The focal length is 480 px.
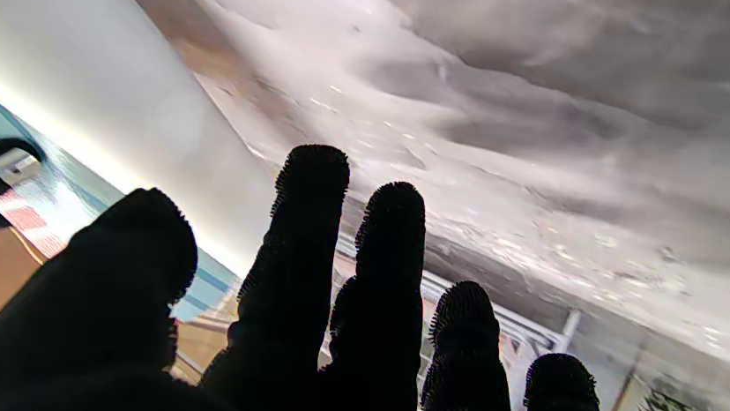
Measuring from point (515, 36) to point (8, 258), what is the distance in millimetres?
1242

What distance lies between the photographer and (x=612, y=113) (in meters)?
0.099

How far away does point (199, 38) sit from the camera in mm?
185

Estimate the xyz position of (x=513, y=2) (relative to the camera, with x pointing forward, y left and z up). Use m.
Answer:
(0.084, -0.025, 0.035)

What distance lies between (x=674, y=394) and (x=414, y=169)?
39.9 centimetres

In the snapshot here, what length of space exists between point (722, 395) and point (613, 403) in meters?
0.190

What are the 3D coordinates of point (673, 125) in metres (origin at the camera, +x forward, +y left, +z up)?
(0.093, -0.058, 0.015)

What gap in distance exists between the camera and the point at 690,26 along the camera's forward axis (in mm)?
71

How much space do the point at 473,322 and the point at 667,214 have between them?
0.057 meters

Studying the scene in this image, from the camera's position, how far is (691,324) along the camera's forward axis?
0.202 meters

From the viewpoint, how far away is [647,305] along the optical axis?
0.690ft

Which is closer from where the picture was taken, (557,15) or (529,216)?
(557,15)

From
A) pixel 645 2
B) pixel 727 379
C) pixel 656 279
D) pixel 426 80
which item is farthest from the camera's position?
pixel 727 379

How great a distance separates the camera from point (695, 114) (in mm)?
87

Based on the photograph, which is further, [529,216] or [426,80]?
[529,216]

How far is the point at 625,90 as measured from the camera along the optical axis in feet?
0.297

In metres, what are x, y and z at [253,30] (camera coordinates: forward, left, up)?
(0.151, 0.035, 0.054)

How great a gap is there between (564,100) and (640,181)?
0.106 ft

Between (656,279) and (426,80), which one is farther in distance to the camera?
(656,279)

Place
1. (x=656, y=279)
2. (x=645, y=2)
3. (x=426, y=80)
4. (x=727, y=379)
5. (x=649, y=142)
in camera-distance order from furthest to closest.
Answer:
(x=727, y=379) → (x=656, y=279) → (x=426, y=80) → (x=649, y=142) → (x=645, y=2)

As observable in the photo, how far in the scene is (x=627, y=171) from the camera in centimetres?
11.7

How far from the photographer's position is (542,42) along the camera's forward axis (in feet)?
0.296

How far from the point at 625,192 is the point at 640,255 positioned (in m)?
0.048
